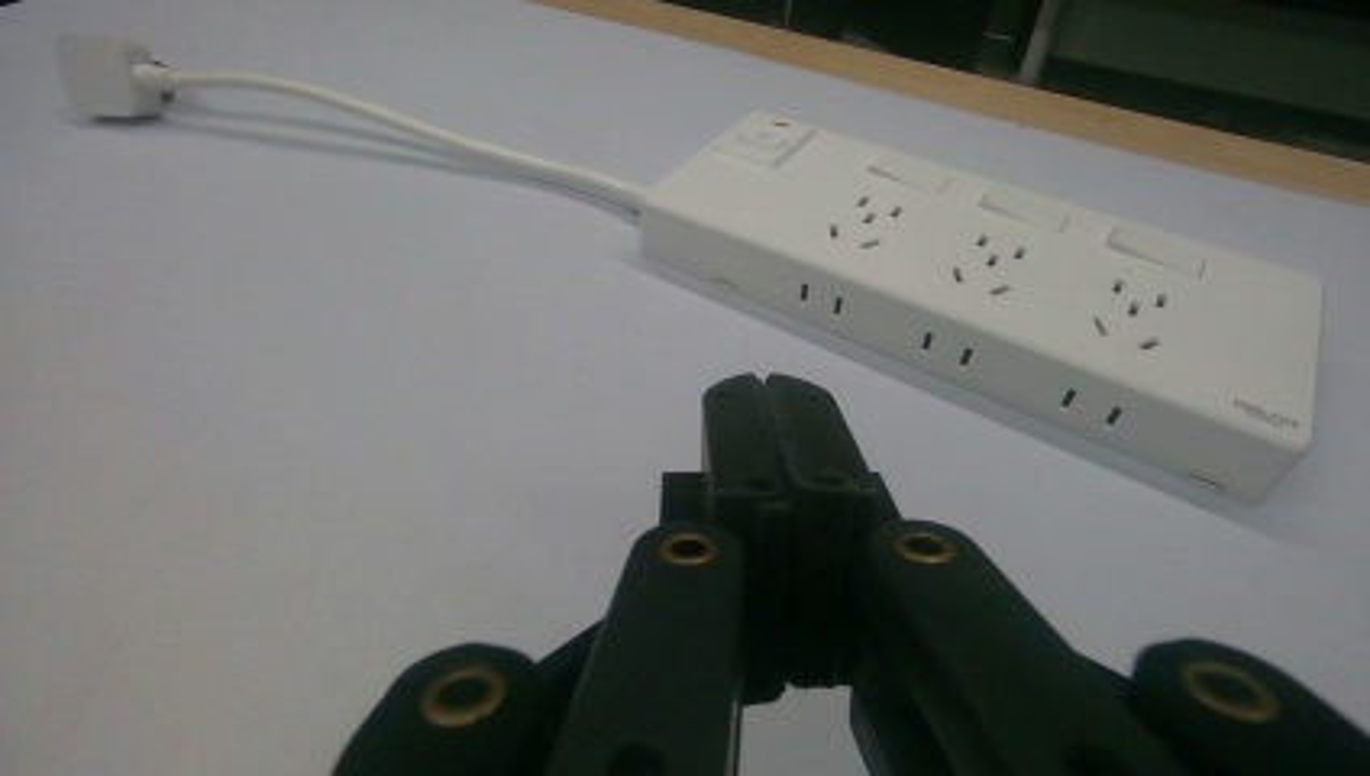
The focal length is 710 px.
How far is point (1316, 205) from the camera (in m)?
0.295
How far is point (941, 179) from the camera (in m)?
0.260
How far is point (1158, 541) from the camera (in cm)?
18.4
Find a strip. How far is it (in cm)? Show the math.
Location: (987, 276)
Edges: (688, 159), (1314, 403)
Size in pixels = √((1314 − 688)² + (403 − 159)²) = 672 px
True size ≈ 20.9 cm
Depth = focal length × true size ÷ size in pixels = 710 × 20.9 ÷ 672 = 22.1 cm
